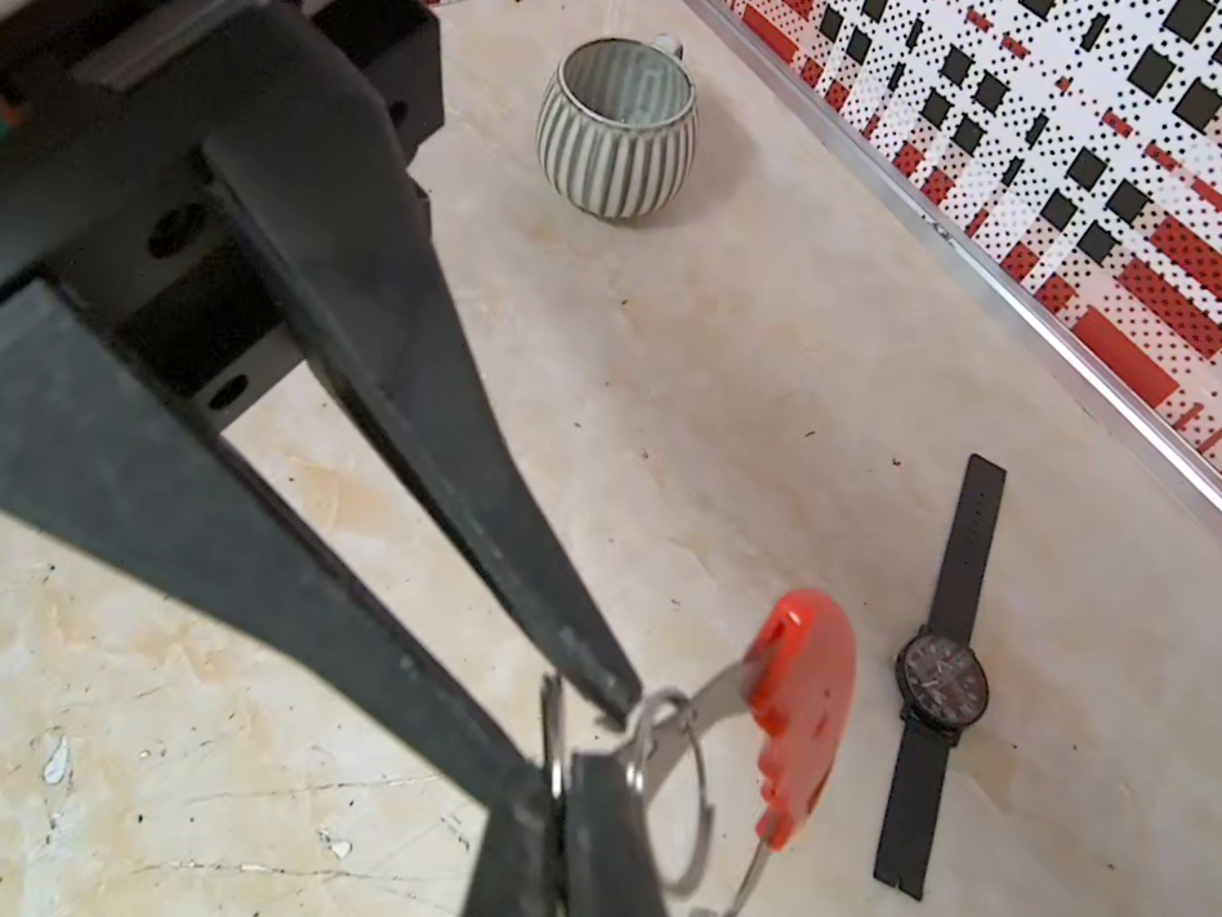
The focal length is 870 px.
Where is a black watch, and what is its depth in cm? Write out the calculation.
Location: (937, 673)
Edge pixels: (919, 897), (960, 490)
Apparent span = √((960 - 919)² + (897 - 490)²) = 409 px
Actual span ≈ 19.0 cm
Distance from the camera = focal length × actual span / apparent span = 870 × 19.0 / 409 = 40.4 cm
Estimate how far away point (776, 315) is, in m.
0.534
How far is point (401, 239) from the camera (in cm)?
10.6
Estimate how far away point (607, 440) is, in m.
0.468
